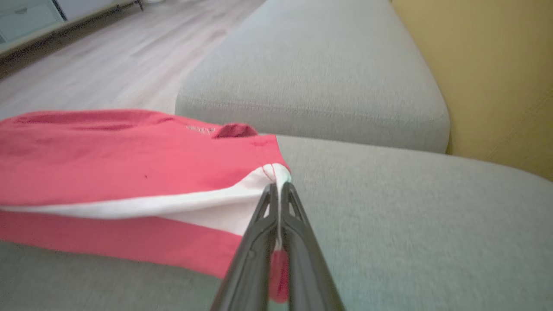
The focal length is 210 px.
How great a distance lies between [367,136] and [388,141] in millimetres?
36

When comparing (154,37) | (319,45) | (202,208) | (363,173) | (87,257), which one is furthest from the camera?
(154,37)

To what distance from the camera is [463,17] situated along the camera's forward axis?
0.415m

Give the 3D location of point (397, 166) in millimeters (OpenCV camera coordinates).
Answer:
(138, -8, 244)

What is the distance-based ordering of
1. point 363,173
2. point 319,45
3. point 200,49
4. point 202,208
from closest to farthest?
1. point 202,208
2. point 363,173
3. point 319,45
4. point 200,49

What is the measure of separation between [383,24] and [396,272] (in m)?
0.713

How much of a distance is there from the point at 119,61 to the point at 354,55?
1580mm

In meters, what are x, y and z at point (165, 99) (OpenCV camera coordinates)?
(-0.546, -0.360, 1.034)

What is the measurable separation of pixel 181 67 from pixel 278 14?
33.39 inches

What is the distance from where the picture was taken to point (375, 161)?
0.822ft

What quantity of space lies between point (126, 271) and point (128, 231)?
42mm

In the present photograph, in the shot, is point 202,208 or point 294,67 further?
point 294,67

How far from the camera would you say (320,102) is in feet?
1.240

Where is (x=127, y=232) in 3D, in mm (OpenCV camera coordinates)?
(-102, 40, 143)

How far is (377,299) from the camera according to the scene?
0.149 metres

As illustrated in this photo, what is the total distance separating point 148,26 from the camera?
1.853 metres

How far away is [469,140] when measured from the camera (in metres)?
0.364

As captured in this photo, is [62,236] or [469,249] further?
[469,249]

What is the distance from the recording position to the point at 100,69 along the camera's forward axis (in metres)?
1.302

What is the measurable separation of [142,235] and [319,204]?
14.6 cm

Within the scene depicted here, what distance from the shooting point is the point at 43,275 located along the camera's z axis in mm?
158

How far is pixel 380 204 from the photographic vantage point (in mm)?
203

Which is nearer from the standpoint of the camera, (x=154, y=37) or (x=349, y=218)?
(x=349, y=218)
